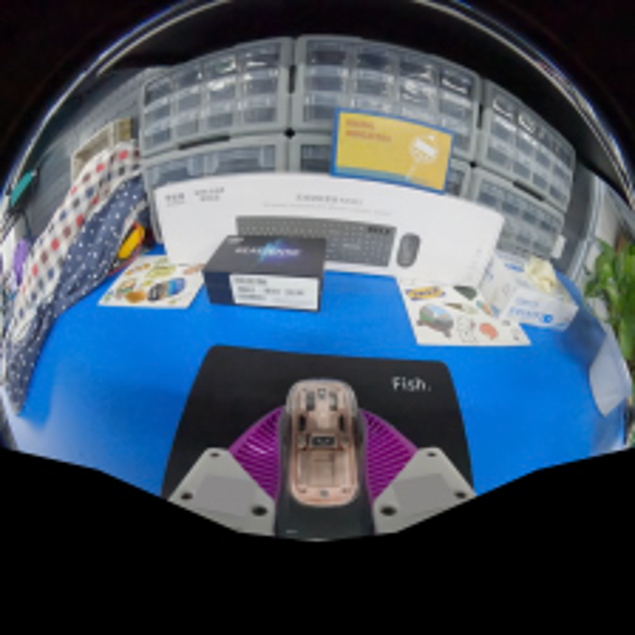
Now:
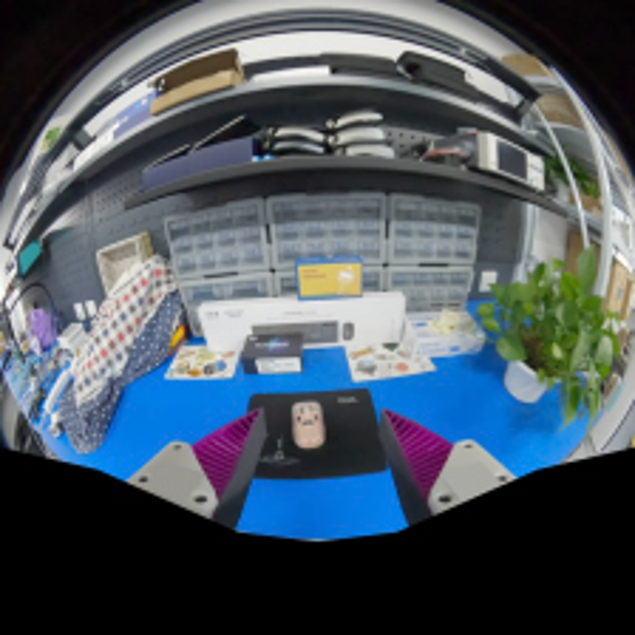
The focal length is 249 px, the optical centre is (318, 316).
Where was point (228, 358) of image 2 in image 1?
[191, 274]
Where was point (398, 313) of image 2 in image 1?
[489, 239]
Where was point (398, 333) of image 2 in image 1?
[480, 273]
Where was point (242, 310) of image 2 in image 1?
[223, 188]
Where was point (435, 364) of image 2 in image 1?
[527, 335]
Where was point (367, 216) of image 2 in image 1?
[453, 89]
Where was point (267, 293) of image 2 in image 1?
[276, 167]
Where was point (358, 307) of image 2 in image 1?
[434, 211]
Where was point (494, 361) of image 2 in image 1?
[581, 348]
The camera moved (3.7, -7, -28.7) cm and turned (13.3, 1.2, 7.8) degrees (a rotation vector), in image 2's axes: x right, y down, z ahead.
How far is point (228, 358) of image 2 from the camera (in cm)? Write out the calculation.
Same point in image 1: (191, 274)
Lens distortion: too large to triangulate
Depth ≈ 64.1 cm
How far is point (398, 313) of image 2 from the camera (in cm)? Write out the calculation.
Same point in image 1: (489, 239)
Lens distortion: too large to triangulate
Depth ≈ 61.5 cm
